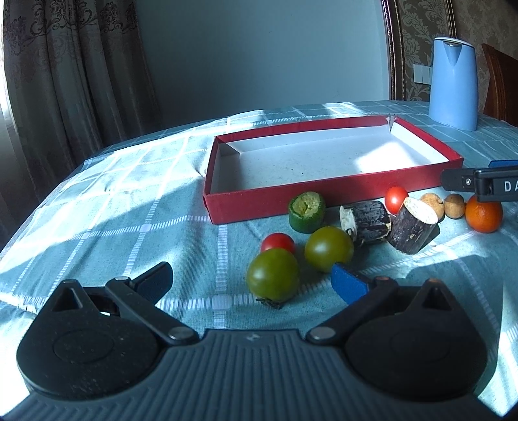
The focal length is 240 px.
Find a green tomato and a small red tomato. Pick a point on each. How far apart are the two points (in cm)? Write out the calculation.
Green tomato: at (330, 246), depth ≈ 15.2 cm
Small red tomato: at (277, 240), depth ≈ 17.4 cm
Difference across the image ≈ 3.3 cm
Depth difference = 17.4 − 15.2 = 2.2 cm
Total distance = √(difference across the image² + depth difference²) = √(3.3² + 2.2²) = 4.0 cm
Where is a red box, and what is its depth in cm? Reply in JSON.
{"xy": [349, 160], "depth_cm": 30.8}
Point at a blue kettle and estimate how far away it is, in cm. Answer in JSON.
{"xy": [445, 106], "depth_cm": 41.3}
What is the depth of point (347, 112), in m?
0.533
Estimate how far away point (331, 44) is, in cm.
89.7
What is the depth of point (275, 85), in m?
1.073
